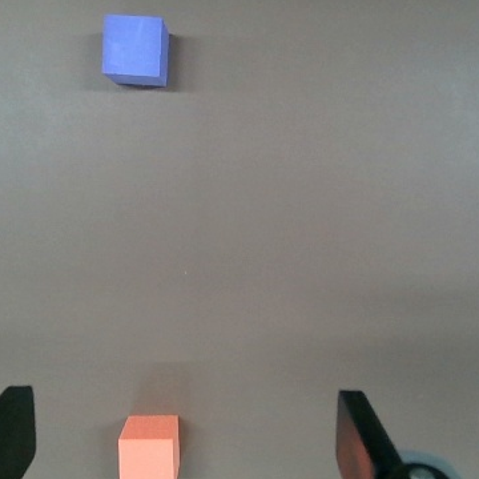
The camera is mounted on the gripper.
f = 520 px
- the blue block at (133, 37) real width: 2.7 inches
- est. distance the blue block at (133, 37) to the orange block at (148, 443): 17.3 inches
